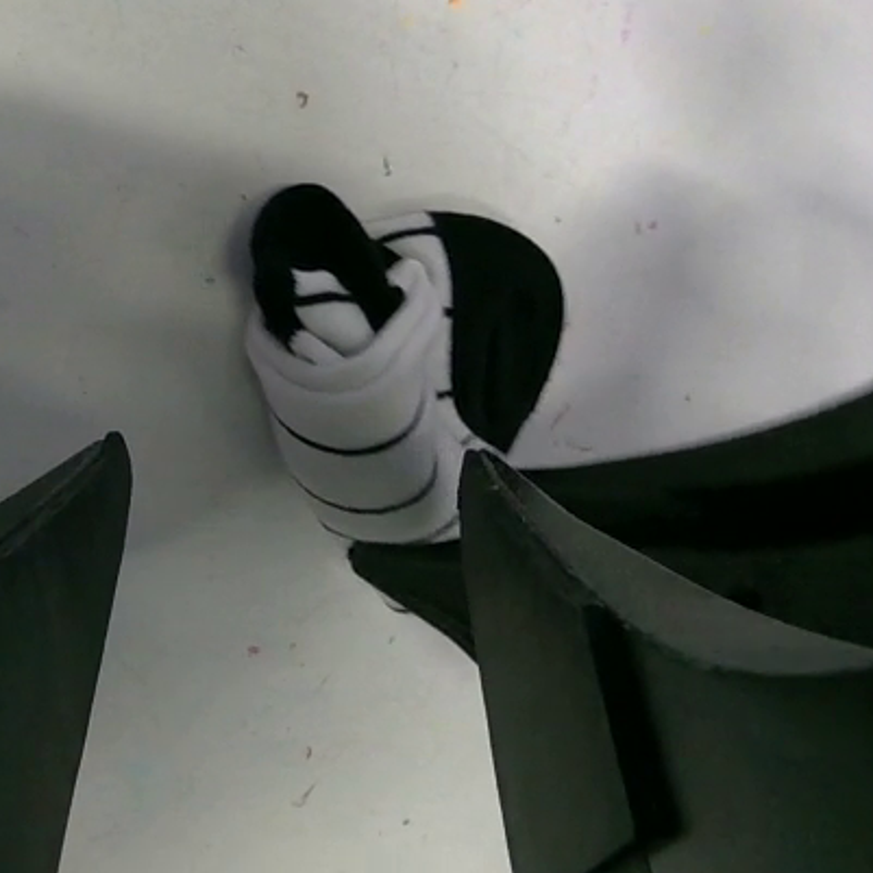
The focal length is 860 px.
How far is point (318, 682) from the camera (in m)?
0.219
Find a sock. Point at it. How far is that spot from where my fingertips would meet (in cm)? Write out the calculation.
Where the fingertips would meet: at (293, 464), depth: about 14.9 cm
Sock: at (401, 340), depth: about 15.7 cm
Forward = object depth - fingertip depth = 15.7 - 14.9 = 0.8 cm
Right of the fingertips: about 1.9 cm
Down from the fingertips: about -2.2 cm
Straight-line distance = sqrt(forward^2 + right^2 + down^2) = sqrt(0.8^2 + 1.9^2 + (-2.2)^2) = 3.0 cm
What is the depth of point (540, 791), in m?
0.094
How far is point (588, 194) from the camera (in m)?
0.224
